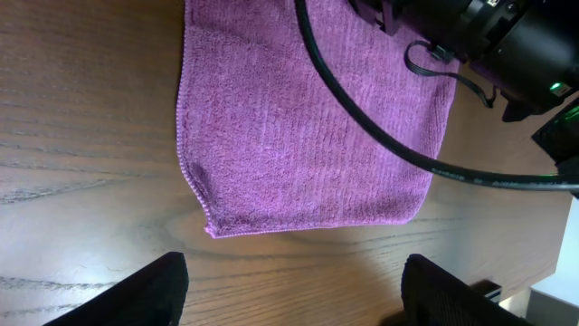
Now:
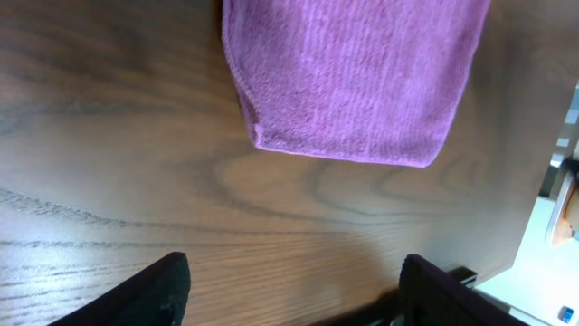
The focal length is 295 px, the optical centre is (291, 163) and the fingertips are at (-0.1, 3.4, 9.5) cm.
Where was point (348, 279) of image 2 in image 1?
[340, 308]
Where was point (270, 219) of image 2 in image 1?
[235, 263]
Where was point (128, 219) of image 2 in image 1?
[90, 282]
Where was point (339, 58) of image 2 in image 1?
[299, 140]
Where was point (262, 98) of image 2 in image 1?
[224, 189]
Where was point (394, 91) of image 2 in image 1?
[365, 157]
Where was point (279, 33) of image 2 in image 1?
[234, 132]
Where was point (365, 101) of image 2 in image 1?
[331, 172]
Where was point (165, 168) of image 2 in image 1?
[117, 233]
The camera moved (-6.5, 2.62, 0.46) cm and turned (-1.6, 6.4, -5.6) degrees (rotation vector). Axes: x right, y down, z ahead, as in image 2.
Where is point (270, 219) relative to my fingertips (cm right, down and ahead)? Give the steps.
Same point in image 1: (235, 263)
Lens distortion: small
Without the rotation = (235, 263) rotated by (1.6, -6.4, 5.6) degrees = (191, 249)
Parallax in x = 191 - 270 = -79 px
Pixels from centre = 191 - 291 = -100 px
Depth = (focal length * move right - pixels from centre * move ahead) / parallax = (295 * (-6.5) - (-100) * 0.46) / (-79) = (-1917.5 - (-46)) / (-79) = -1871.5 / (-79) = 23.7 cm
Right of the camera = (x - centre x) * depth / focal length = (270 - 291) * 23.7 / 295 = -1.7 cm
Down from the camera = (y - centre y) * depth / focal length = (219 - 163) * 23.7 / 295 = 4.5 cm
Offset = (right, down, depth) - fingertips = (-1.7, 4.5, 23.7) - (-0.1, 3.4, 9.5) = (-1.6, 1.1, 14.2) cm
If I closed now, would that point be between the fingertips? no
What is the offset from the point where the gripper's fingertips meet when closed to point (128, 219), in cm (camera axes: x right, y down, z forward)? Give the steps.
Same point in image 1: (90, 282)
Lens distortion: small
Without the rotation = (90, 282) rotated by (1.6, -6.4, 5.6) degrees = (28, 259)
Parallax in x = 28 - 128 = -100 px
Pixels from centre = 28 - 291 = -263 px
Depth = (focal length * move right - pixels from centre * move ahead) / parallax = (295 * (-6.5) - (-263) * 0.46) / (-100) = (-1917.5 - (-120.98)) / (-100) = -1796.52 / (-100) = 18.0 cm
Right of the camera ~ -10.1 cm
Down from the camera ~ 3.4 cm
Offset = (right, down, depth) - fingertips = (-10.1, 3.4, 18.0) - (-0.1, 3.4, 9.5) = (-10.0, 0.0, 8.5) cm
If I closed now, would that point be between the fingertips? no
